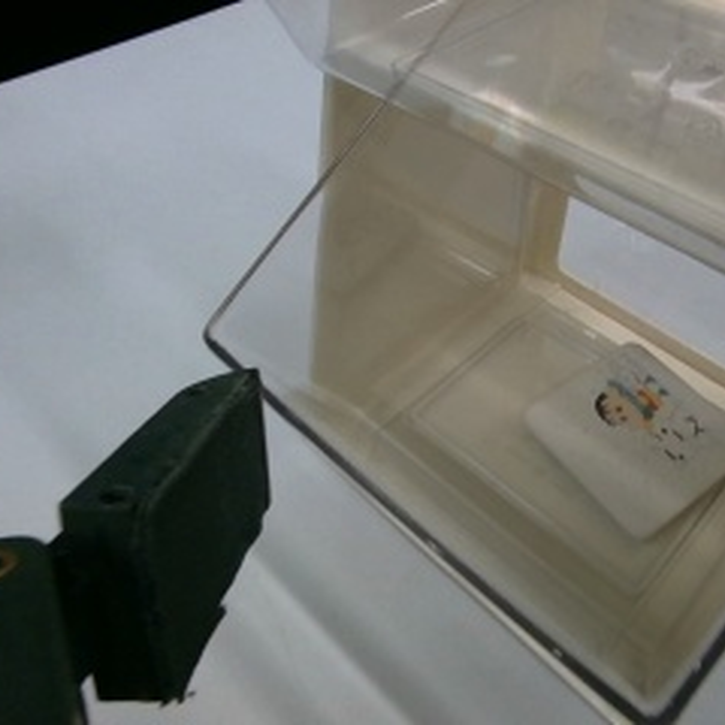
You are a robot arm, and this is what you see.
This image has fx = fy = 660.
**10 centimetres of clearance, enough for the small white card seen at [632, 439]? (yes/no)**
yes

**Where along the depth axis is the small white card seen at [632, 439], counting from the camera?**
9.1 inches

